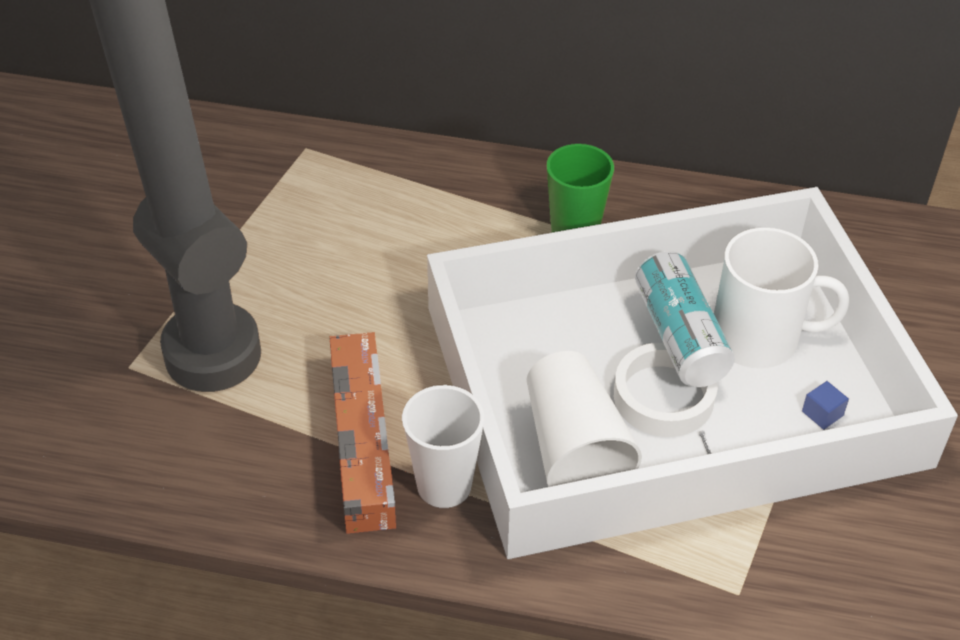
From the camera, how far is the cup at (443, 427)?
The image puts the cup at (443, 427) at a depth of 124 cm.
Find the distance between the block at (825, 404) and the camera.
From the viewpoint of this photo, the block at (825, 404) is 129 cm away.
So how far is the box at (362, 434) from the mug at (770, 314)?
A string stretched from the box at (362, 434) to the mug at (770, 314) would measure 39 cm.
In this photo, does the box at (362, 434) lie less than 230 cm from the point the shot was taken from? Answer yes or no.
yes
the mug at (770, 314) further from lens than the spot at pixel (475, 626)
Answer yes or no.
no
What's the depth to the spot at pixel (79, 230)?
From the lens, the spot at pixel (79, 230) is about 147 cm away.
